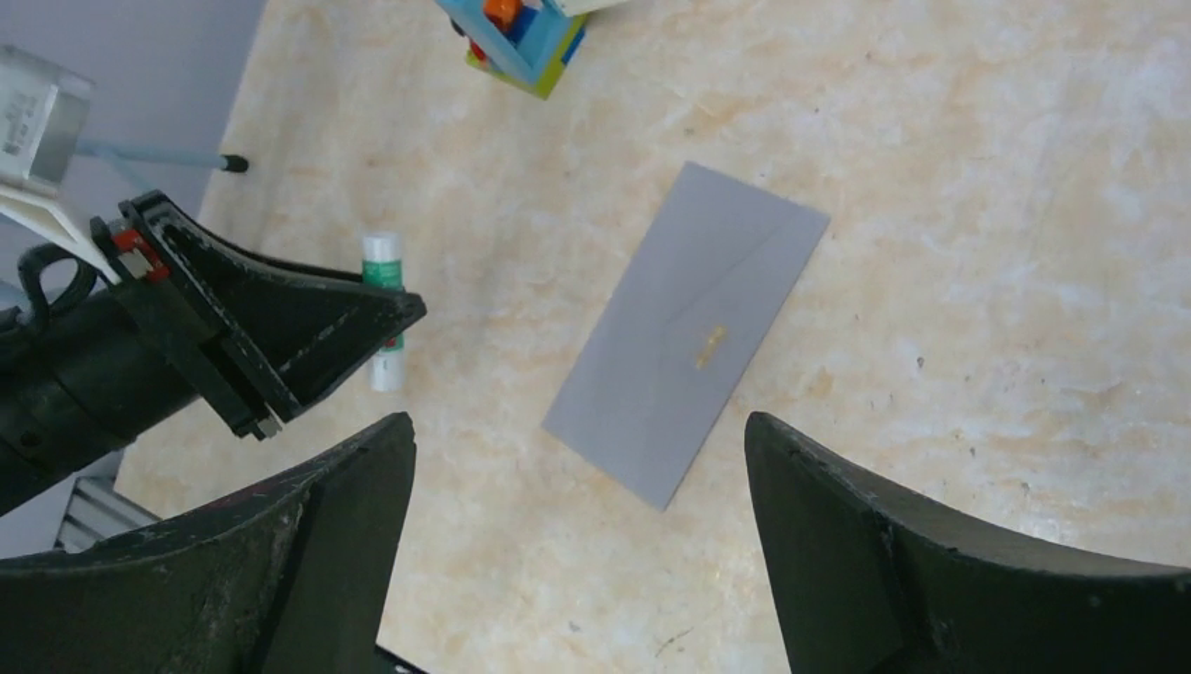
how far between the small glue stick at (382, 245) and the grey envelope at (729, 242)
Reply in plain English.
I'd say 23.1 cm.
Measure the grey envelope at (729, 242) for me, longest side. Reply in plain English.
close to 22.1 cm
Order the small glue stick at (382, 245) and the grey envelope at (729, 242) by distance to the camera: which is closest? Reply in plain English.
The small glue stick, by the look of it.
I'm curious how wide the grey envelope at (729, 242) is. Reply in plain English.
10.8 cm or so.
